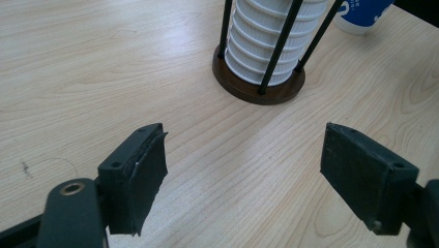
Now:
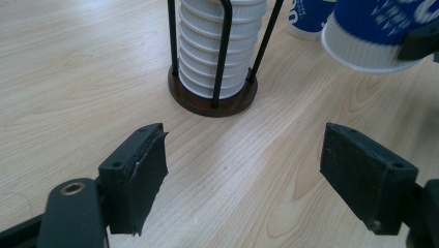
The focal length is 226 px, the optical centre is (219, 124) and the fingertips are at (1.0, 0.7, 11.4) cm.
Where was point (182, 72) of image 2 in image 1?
[230, 54]
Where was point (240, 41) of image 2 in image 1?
[303, 24]
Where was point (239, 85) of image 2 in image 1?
[288, 73]
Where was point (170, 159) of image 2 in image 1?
[212, 144]
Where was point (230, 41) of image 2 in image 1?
[293, 23]
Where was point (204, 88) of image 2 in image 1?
[253, 72]
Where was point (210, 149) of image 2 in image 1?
[256, 136]
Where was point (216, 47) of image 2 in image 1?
[277, 27]
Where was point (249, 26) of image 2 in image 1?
[316, 7]
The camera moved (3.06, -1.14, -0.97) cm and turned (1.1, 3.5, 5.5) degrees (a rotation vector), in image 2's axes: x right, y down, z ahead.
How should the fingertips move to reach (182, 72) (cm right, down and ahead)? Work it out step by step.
In image 1: (230, 54)
Lens distortion: small
With the camera's turn undone = (230, 54) rotated by (-1.1, -3.5, -5.5) degrees = (210, 59)
Shift in x = 210 - 182 = 28 px
Pixels from centre = 210 - 219 = -9 px
Depth = (focal length * move right - pixels from centre * move ahead) / shift = (226 * 3.06 - (-9) * (-0.97)) / 28 = (691.56 - 8.73) / 28 = 682.83 / 28 = 24.4 cm
Right of the camera = (x - centre x) * depth / focal length = (182 - 219) * 24.4 / 226 = -4.0 cm
Down from the camera = (y - centre y) * depth / focal length = (72 - 124) * 24.4 / 226 = -5.6 cm
From the fingertips = (right, down, depth) - fingertips = (-4.0, -5.6, 24.4) - (1.0, 0.7, 11.4) = (-5.0, -6.3, 13.0) cm
Is that point where the fingertips would close? no
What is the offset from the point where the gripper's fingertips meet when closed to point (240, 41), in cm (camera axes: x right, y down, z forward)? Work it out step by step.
In image 1: (303, 24)
Lens distortion: small
With the camera's turn undone = (303, 24) rotated by (-1.1, -3.5, -5.5) degrees = (278, 24)
Shift in x = 278 - 240 = 38 px
Pixels from centre = 278 - 219 = 59 px
Depth = (focal length * move right - pixels from centre * move ahead) / shift = (226 * 3.06 - 59 * (-0.97)) / 38 = (691.56 - (-57.23)) / 38 = 748.79 / 38 = 19.7 cm
Right of the camera = (x - centre x) * depth / focal length = (240 - 219) * 19.7 / 226 = 1.8 cm
Down from the camera = (y - centre y) * depth / focal length = (41 - 124) * 19.7 / 226 = -7.2 cm
From the fingertips = (right, down, depth) - fingertips = (1.8, -7.2, 19.7) - (1.0, 0.7, 11.4) = (0.8, -7.9, 8.3) cm
Is that point where the fingertips would close? no
